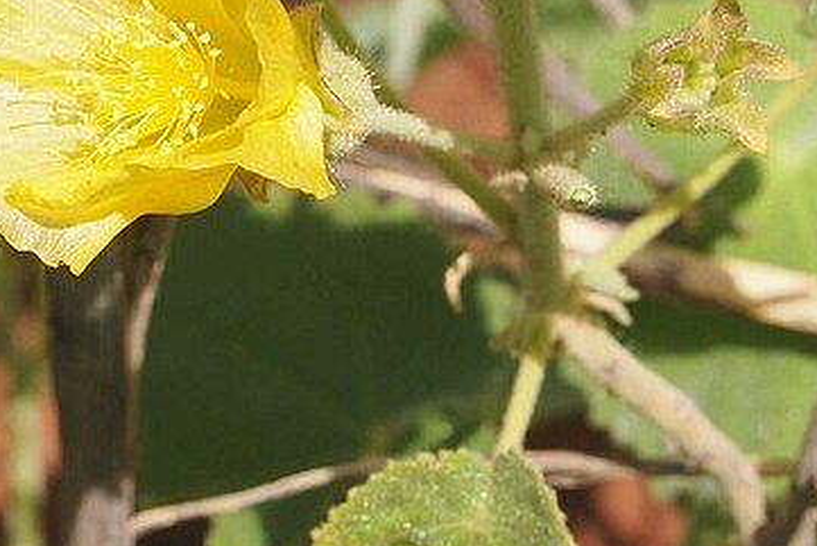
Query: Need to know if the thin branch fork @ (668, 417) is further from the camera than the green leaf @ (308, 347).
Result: Nope.
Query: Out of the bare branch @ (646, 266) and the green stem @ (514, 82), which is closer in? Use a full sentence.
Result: Comparing the bare branch @ (646, 266) with the green stem @ (514, 82), the nearer to the camera is the green stem.
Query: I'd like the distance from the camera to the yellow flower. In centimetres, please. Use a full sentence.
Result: Looking through the camera, the yellow flower is about 25.1 centimeters away.
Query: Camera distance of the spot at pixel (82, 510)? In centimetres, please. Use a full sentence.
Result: The z-distance from the camera to the spot at pixel (82, 510) is 28.1 centimeters.
